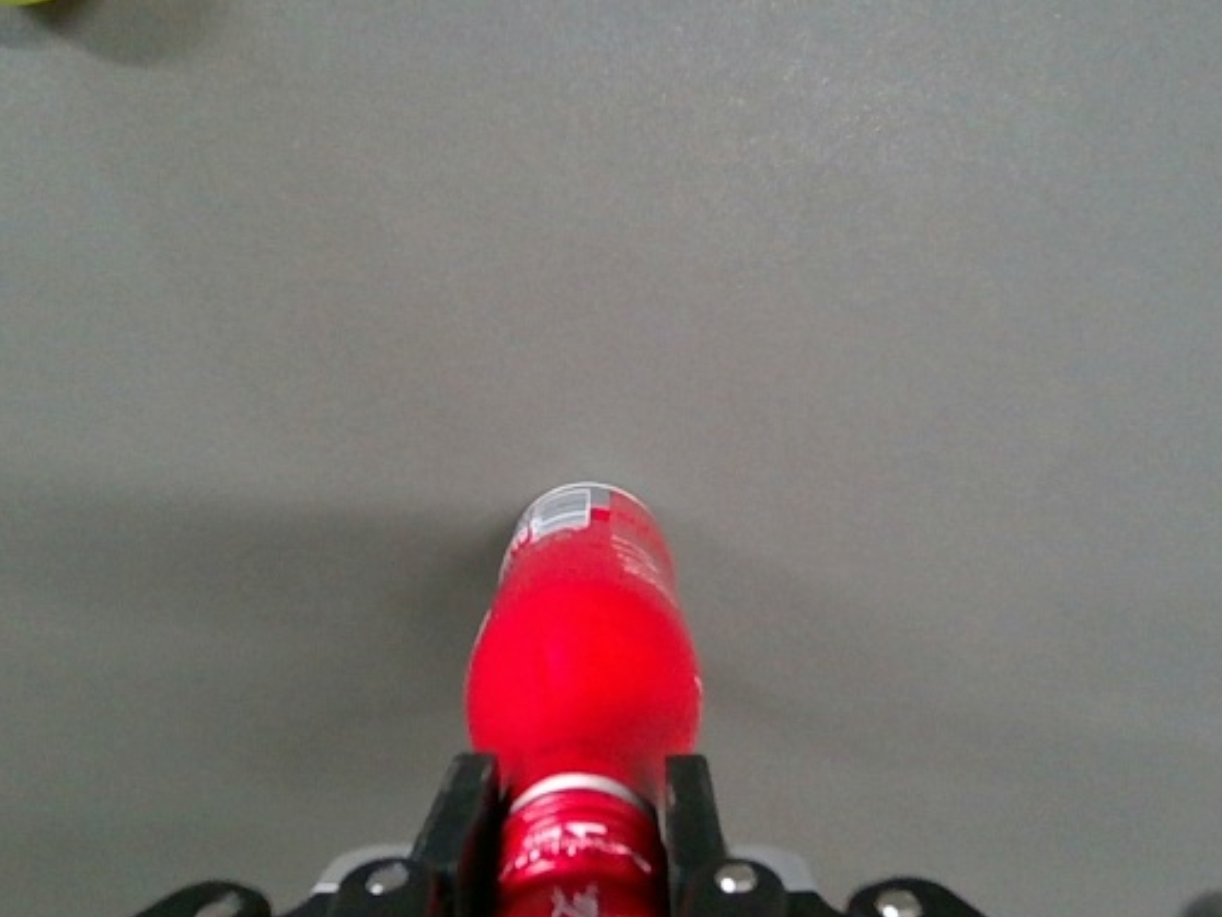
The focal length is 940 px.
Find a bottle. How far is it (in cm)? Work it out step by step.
Location: (581, 676)
Edges: (485, 750), (688, 750)
Apparent size = 688 - 485 = 203 px
Actual size ≈ 3.6 cm
Depth = focal length * actual size / apparent size = 940 * 3.6 / 203 = 16.7 cm
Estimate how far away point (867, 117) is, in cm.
28.1
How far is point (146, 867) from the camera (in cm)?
31.2
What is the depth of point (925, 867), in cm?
33.5
